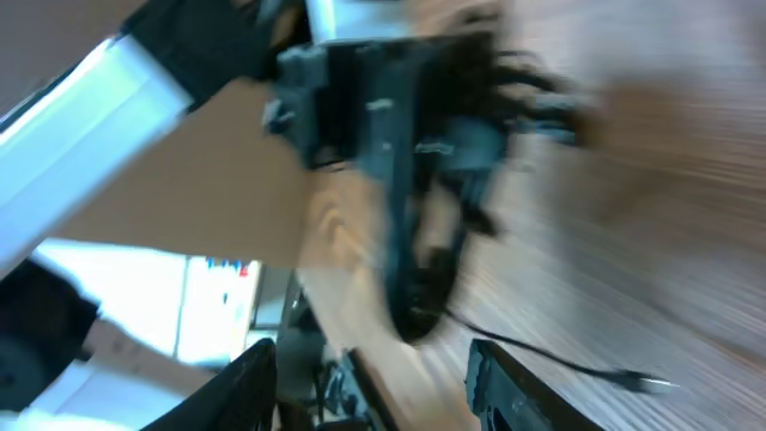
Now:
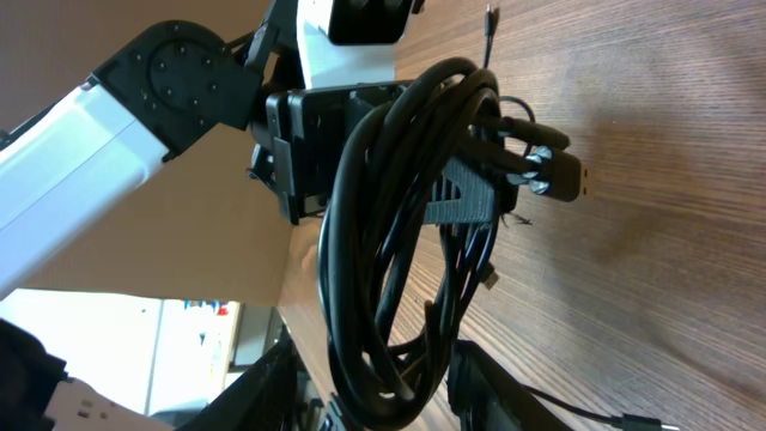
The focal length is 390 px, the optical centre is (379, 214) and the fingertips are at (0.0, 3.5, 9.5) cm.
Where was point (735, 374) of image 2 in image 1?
[727, 333]
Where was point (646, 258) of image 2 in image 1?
[649, 220]
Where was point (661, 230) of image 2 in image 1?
[665, 193]
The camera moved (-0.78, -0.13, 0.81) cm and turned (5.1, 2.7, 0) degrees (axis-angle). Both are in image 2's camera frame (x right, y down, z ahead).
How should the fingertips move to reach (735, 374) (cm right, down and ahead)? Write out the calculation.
Match in image 1: (727, 333)
Lens distortion: small
With the camera's turn undone = (727, 333) rotated by (-5.1, -2.7, 0) degrees = (705, 366)
Parallax in x = 705 - 735 = -30 px
Pixels from centre = 705 - 379 = 326 px
Depth = (focal length × move right - pixels from centre × move ahead) / parallax = (390 × (-0.78) - 326 × 0.81) / (-30) = (-304.2 - 264.06) / (-30) = -568.26 / (-30) = 18.9 cm
Right of the camera ≈ 17.5 cm
Down from the camera ≈ 7.8 cm
Offset = (right, down, depth) - fingertips = (17.5, 7.8, 18.9) - (0.0, 3.5, 9.5) = (17.5, 4.3, 9.4) cm
Between the fingers? no
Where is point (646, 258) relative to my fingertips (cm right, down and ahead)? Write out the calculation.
Match in image 1: (649, 220)
Lens distortion: small
With the camera's turn undone = (649, 220) rotated by (-5.1, -2.7, 0) degrees = (624, 254)
Parallax in x = 624 - 646 = -22 px
Pixels from centre = 624 - 379 = 245 px
Depth = (focal length × move right - pixels from centre × move ahead) / parallax = (390 × (-0.78) - 245 × 0.81) / (-22) = (-304.2 - 198.45) / (-22) = -502.65 / (-22) = 22.8 cm
Right of the camera ≈ 15.9 cm
Down from the camera ≈ 2.6 cm
Offset = (right, down, depth) - fingertips = (15.9, 2.6, 22.8) - (0.0, 3.5, 9.5) = (15.9, -0.9, 13.3) cm
Between the fingers? no
